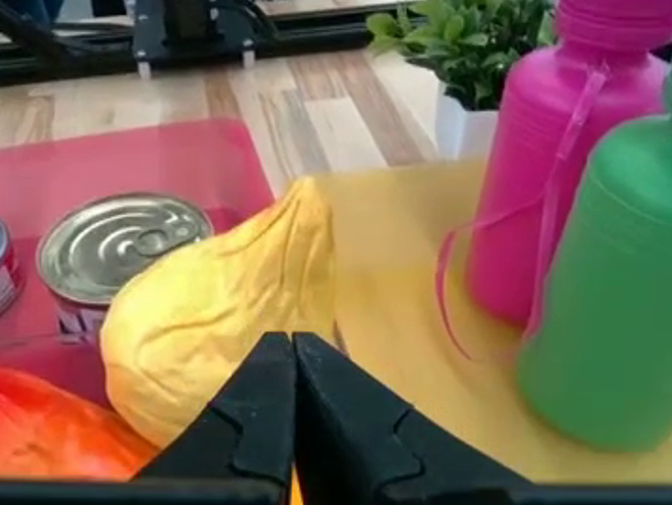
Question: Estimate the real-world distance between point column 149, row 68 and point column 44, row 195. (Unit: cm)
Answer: 25.4 cm

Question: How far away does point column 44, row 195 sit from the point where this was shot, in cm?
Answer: 39.0 cm

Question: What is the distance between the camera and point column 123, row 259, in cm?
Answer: 27.9 cm

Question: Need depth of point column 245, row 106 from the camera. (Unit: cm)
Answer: 55.6 cm

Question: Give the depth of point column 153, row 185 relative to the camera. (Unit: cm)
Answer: 41.1 cm

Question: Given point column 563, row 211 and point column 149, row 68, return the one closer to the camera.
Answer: Point column 563, row 211

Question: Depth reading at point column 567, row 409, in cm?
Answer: 29.6 cm

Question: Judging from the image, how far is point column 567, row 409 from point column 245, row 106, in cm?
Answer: 37.9 cm

